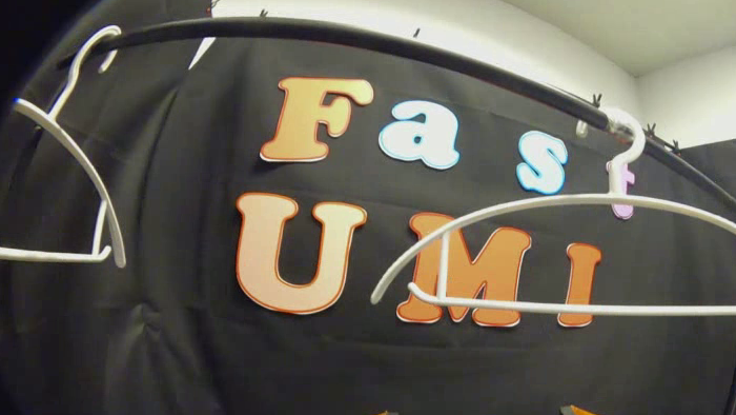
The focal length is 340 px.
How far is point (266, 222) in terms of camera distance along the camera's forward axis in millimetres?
818

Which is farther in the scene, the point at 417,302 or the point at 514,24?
the point at 514,24

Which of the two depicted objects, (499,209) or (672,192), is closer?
(499,209)

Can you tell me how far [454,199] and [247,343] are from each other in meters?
0.699

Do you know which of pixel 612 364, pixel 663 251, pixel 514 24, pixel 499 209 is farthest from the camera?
pixel 514 24

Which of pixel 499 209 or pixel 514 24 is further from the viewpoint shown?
pixel 514 24

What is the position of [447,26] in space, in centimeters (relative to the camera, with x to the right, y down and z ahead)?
(31.4, -109.7, 152.0)

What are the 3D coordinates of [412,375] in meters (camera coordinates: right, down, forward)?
(0.089, 0.473, 0.742)

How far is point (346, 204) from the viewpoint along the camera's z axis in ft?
2.761

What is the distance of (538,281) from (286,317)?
2.333ft

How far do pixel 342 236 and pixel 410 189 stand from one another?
225mm

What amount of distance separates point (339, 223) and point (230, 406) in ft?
2.182

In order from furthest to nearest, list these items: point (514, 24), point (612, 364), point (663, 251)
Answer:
1. point (514, 24)
2. point (663, 251)
3. point (612, 364)

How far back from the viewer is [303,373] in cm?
74.5

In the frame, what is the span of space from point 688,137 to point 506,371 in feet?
6.855

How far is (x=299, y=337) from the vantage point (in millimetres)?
765

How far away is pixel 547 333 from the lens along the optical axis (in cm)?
78.1

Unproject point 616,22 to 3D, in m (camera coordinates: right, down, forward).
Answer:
(1.479, -1.586, 1.527)

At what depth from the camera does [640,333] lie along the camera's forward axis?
78.3 centimetres

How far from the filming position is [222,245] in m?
0.823

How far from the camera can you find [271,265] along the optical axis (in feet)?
2.618

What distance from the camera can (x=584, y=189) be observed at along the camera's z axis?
94.8 cm

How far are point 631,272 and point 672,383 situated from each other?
57.5 cm
